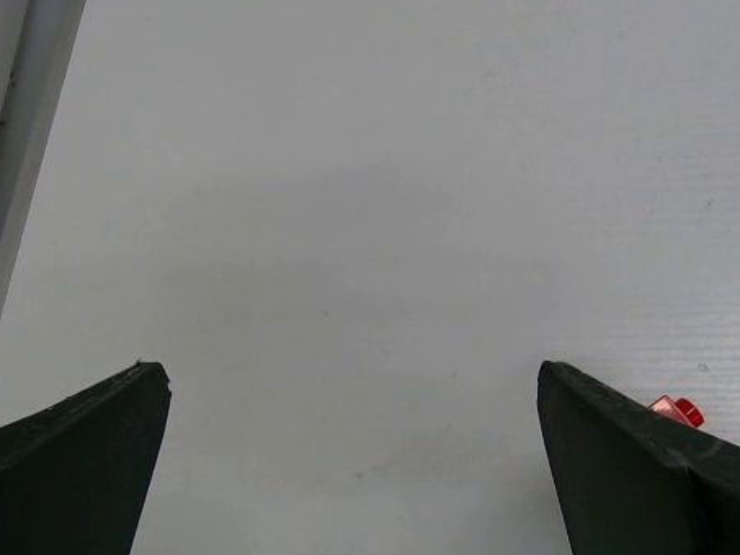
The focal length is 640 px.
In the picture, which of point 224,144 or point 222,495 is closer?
point 222,495

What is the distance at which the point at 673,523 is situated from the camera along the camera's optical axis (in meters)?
0.08

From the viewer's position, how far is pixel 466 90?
305 millimetres

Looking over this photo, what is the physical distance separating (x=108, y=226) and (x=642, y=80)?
265mm

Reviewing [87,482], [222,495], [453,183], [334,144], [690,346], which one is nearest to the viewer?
[87,482]

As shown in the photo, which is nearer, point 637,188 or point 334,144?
point 637,188

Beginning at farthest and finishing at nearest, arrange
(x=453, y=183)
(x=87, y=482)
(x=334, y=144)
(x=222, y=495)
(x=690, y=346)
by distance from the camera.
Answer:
(x=334, y=144)
(x=453, y=183)
(x=222, y=495)
(x=690, y=346)
(x=87, y=482)

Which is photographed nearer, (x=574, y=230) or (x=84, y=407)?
(x=84, y=407)

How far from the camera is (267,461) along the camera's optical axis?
26.2cm

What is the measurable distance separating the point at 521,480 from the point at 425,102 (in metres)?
0.18

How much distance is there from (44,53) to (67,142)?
0.17 m

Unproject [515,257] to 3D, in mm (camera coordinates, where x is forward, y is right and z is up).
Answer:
(269, 61, 8)

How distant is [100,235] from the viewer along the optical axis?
0.33 m

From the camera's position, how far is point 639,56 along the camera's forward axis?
0.949 feet

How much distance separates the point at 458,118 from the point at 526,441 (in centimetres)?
15.0

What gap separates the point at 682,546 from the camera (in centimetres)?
7.9

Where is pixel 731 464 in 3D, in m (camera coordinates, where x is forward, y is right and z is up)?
(0.083, 0.048, -0.025)

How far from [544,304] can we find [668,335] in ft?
0.16

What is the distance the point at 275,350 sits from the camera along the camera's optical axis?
0.916 ft

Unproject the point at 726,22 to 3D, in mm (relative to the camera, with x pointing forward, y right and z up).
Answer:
(285, 158, 113)

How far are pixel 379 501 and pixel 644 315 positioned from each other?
126 millimetres

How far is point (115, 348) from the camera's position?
0.30 meters

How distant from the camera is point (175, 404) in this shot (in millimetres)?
282
